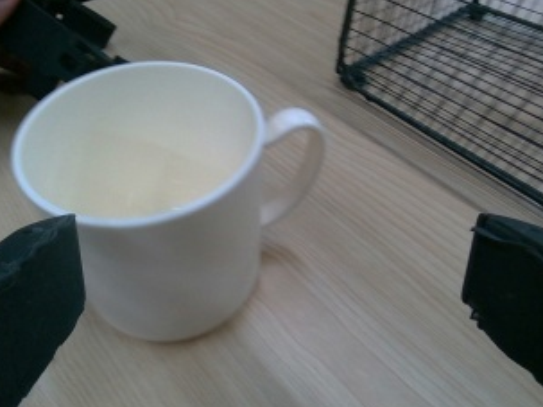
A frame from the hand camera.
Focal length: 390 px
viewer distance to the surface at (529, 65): 13.1 inches
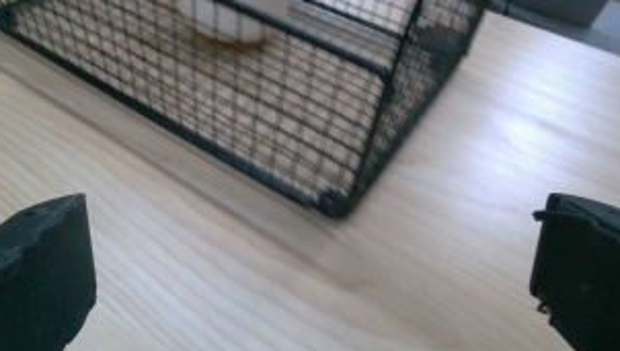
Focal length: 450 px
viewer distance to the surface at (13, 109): 10.7 inches
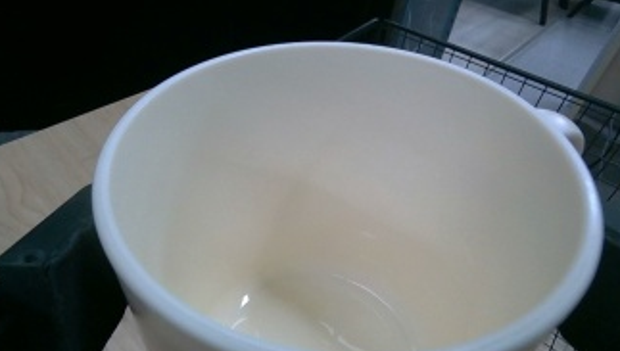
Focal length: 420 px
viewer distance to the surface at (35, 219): 13.1 inches
